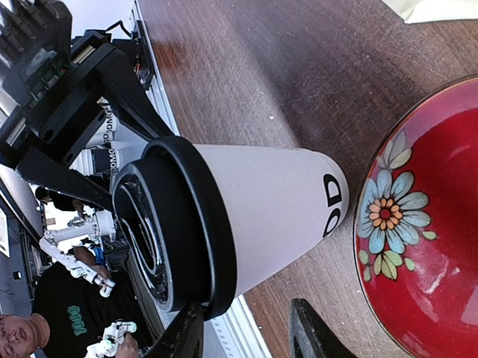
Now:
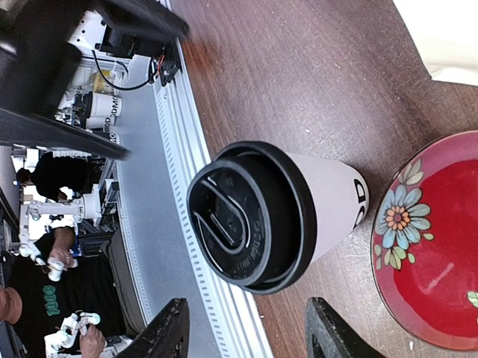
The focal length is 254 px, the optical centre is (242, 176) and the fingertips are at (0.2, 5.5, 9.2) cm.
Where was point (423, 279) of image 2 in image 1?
[428, 290]
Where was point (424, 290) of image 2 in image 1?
[430, 303]
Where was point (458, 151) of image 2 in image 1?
[457, 109]
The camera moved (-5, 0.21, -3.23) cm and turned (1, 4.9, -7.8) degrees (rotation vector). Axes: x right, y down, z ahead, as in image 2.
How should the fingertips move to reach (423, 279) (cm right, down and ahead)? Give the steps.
In image 1: (428, 290)
Lens distortion: too large to triangulate
Depth by eye ≈ 14.6 cm
Right of the camera ≈ 13.5 cm
Down from the camera ≈ 7.7 cm
From the fingertips = (right, down, depth) - fingertips = (13.5, 7.7, 14.6) - (0.2, 5.5, 9.2) = (13.3, 2.2, 5.4) cm
Would the fingertips close on that exact spot? no
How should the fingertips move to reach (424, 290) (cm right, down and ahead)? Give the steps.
In image 1: (430, 303)
Lens distortion: too large to triangulate
Depth by eye ≈ 14.3 cm
Right of the camera ≈ 13.6 cm
Down from the camera ≈ 8.5 cm
From the fingertips = (right, down, depth) - fingertips = (13.6, 8.5, 14.3) - (0.2, 5.5, 9.2) = (13.4, 3.0, 5.1) cm
Would the fingertips close on that exact spot? no
